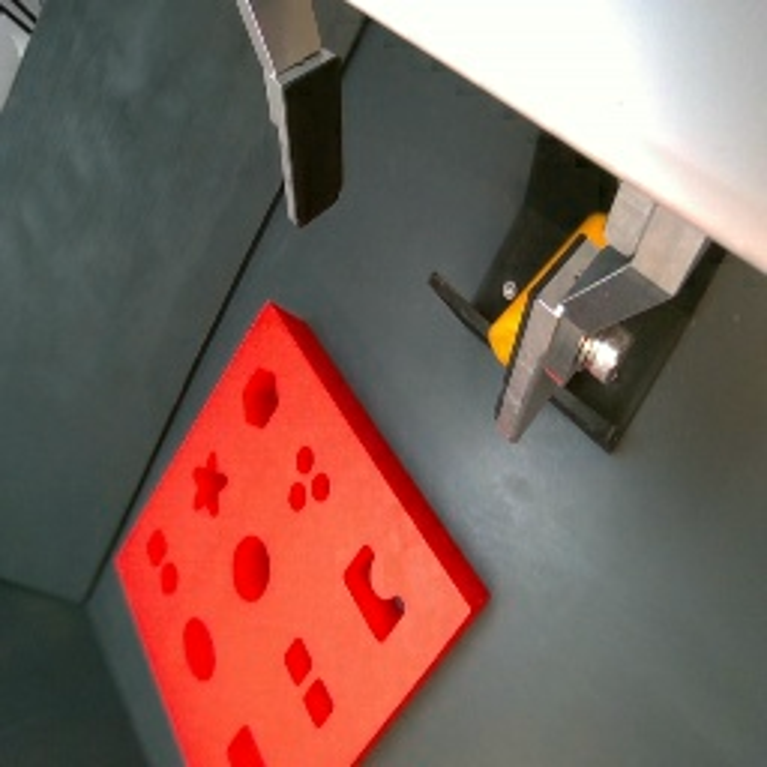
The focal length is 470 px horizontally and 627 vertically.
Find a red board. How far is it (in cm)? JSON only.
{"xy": [289, 588], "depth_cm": 32.9}
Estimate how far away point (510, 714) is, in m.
0.300
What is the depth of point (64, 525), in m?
0.474
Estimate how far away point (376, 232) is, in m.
0.393
